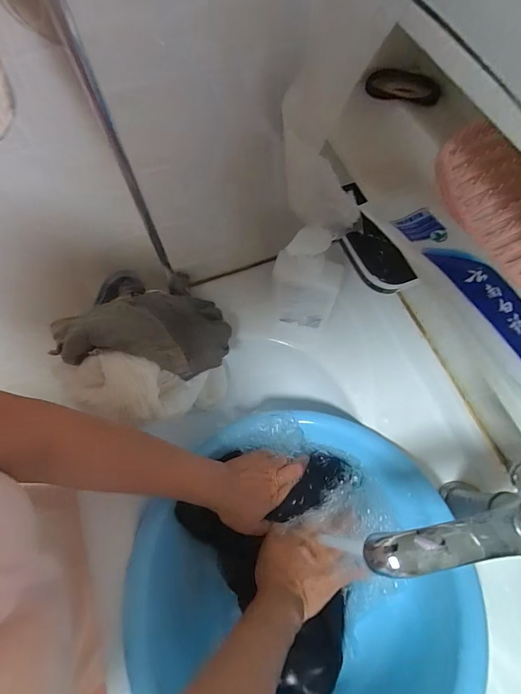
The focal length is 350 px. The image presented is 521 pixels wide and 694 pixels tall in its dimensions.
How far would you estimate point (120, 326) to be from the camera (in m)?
0.402

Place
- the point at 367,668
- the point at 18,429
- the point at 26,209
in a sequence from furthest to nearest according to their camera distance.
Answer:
the point at 26,209, the point at 367,668, the point at 18,429

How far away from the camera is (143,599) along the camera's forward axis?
414mm

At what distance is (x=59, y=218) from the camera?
1.416ft

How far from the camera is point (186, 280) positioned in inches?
18.72

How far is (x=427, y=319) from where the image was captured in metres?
0.455

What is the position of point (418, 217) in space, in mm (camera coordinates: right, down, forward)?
(116, -95, 253)

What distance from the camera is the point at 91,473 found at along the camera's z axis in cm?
32.1

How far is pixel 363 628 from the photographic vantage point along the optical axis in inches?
15.58

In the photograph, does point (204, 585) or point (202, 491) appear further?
point (204, 585)

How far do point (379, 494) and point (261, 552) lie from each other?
16.6cm

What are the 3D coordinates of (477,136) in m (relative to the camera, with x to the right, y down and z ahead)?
(0.156, -0.151, 0.248)

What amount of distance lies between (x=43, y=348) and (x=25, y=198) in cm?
28.0

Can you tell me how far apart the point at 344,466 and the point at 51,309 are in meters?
0.498

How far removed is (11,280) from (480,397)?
0.630 m

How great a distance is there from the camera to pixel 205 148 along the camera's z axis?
36.4cm

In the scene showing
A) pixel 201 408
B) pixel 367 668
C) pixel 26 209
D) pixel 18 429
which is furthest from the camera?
pixel 201 408

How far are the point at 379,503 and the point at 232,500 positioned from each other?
18.8 centimetres

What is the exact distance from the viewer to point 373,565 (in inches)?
11.47

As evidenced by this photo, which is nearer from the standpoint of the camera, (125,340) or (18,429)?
(18,429)

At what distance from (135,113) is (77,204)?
0.169 m

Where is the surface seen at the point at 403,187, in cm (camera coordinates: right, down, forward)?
(11.7, -13.0, 28.1)

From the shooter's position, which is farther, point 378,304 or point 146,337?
point 378,304
